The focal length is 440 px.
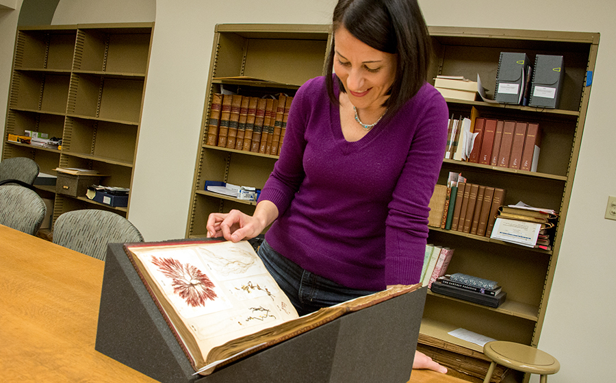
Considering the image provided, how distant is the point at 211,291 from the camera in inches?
26.0

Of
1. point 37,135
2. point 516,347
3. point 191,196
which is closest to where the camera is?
point 516,347

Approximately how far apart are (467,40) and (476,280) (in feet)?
4.64

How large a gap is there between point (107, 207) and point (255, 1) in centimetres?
234

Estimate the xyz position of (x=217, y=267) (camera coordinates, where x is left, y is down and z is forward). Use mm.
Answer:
(147, 124, 725)

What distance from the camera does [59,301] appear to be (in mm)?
894

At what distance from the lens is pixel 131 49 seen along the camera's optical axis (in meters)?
4.25

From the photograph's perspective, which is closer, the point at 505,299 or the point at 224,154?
the point at 505,299

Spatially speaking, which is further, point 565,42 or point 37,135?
point 37,135

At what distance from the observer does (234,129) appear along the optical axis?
10.4 ft

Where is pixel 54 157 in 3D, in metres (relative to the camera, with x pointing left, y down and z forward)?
(2.74, -0.37, 4.79)

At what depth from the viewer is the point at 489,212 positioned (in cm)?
245

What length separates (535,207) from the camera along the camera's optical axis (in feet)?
8.04

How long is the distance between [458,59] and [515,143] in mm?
705

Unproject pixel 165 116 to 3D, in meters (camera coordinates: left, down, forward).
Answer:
(1.14, -0.60, 3.54)

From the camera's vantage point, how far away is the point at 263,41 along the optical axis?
3396 millimetres

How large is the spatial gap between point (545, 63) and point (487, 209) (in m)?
0.81

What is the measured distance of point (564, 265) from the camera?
7.68ft

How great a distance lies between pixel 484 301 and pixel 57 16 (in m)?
5.19

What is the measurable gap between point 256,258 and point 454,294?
1.91 meters

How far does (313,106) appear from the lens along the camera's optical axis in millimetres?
1035

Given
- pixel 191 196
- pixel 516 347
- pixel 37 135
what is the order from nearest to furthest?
pixel 516 347 < pixel 191 196 < pixel 37 135

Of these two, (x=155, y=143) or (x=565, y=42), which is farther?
(x=155, y=143)
